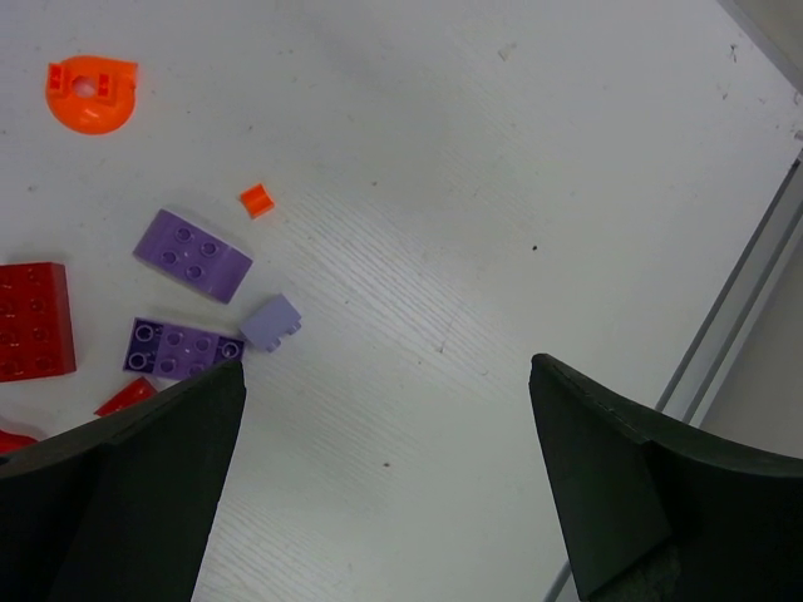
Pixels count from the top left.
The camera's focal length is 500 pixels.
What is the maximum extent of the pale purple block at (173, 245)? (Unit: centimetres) 6.2
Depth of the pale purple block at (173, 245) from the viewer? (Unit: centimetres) 28.7
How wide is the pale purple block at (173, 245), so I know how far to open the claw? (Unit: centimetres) 3.2
